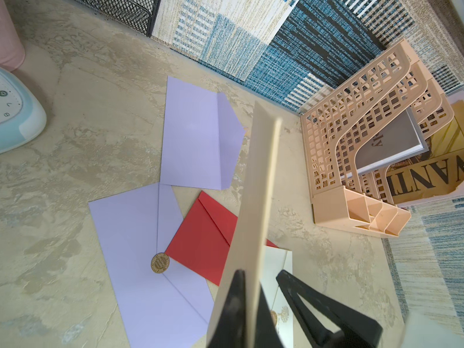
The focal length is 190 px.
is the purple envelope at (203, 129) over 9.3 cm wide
yes

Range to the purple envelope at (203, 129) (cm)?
Estimated at 39.6 cm.

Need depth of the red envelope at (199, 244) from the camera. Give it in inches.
12.3 in, roughly.

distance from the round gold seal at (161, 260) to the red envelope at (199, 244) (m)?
Around 0.059 m, point to point.

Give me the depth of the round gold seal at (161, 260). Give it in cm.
It's 27.7 cm away.

